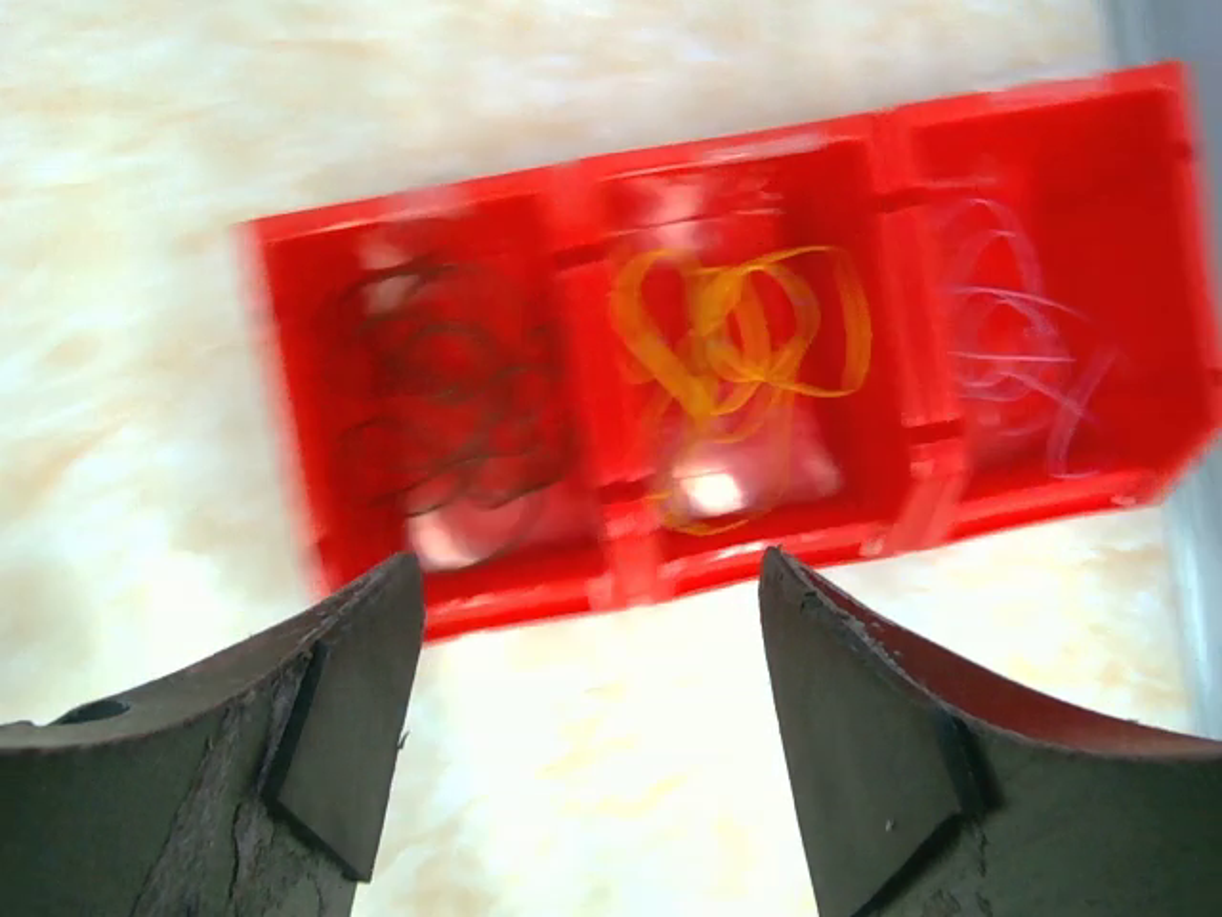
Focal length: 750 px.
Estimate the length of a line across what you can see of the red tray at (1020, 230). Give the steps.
True size ≈ 35.5 cm
Opposite edges: (290, 439), (1205, 274)
Size in pixels = √((1205 − 290)² + (439 − 274)²) = 930 px
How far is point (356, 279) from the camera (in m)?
0.319
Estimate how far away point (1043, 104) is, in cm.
28.1
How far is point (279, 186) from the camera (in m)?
0.348
